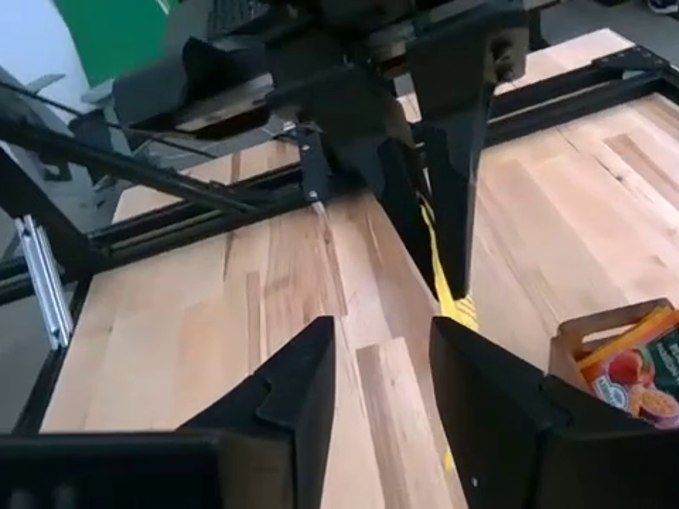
Aim at the packet @ <651, 373> image vertical direction: down
the packet @ <651, 373> offset from gripper (L/R): right 167 millimeters
jaw tips to the packet @ <651, 373> forward along the gripper's pointing direction: 129 millimeters
